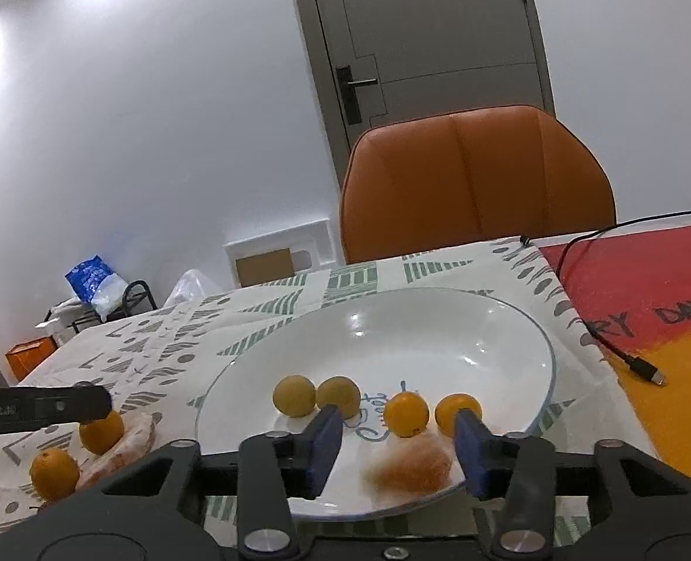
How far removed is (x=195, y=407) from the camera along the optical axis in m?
0.309

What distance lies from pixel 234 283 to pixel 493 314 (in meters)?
1.667

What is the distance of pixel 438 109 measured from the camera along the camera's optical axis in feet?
5.043

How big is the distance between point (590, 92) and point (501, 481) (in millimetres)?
1433

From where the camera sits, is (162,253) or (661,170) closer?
(661,170)

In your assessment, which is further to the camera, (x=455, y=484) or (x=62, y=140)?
(x=62, y=140)

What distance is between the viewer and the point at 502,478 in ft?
0.277

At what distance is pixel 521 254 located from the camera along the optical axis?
40.4 cm

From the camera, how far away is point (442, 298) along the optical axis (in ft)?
0.991

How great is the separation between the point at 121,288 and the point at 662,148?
2.105 m

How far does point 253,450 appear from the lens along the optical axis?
0.087 metres

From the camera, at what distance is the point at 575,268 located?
15.10 inches

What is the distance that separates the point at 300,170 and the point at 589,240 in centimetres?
138.1

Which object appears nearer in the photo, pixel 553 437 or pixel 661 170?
pixel 553 437

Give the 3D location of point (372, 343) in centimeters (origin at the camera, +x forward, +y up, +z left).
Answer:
(31.2, -4.6, -1.9)

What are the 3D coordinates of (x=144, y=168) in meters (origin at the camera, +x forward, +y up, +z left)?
(1.736, 0.499, 0.890)

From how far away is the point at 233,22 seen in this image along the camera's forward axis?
148.3cm
